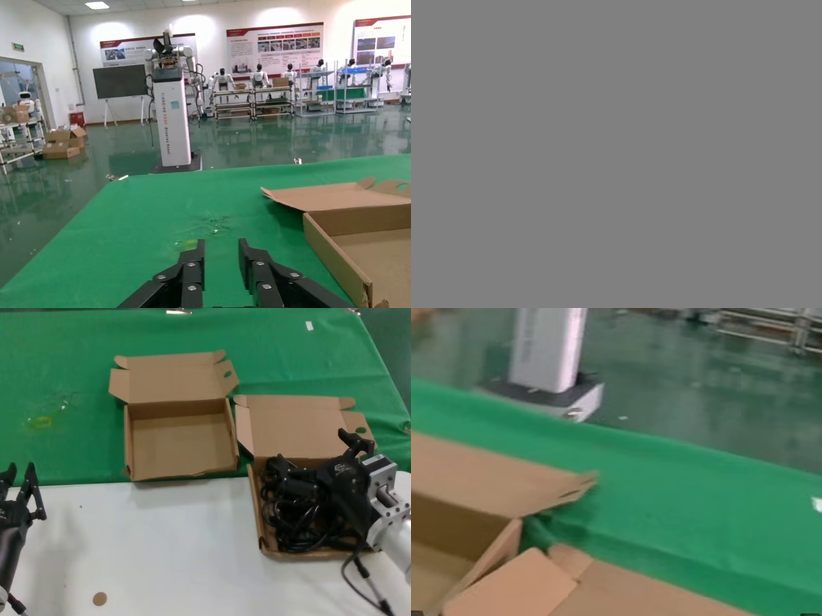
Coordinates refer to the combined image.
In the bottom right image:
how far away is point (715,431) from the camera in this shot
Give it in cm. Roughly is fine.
Approx. 321 cm
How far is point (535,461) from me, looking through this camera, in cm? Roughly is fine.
Approx. 69 cm
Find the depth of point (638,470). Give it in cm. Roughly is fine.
Approx. 70 cm
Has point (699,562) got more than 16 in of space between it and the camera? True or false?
True
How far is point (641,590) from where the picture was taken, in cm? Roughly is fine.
Approx. 48 cm
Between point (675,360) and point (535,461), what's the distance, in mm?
Approx. 4063 mm
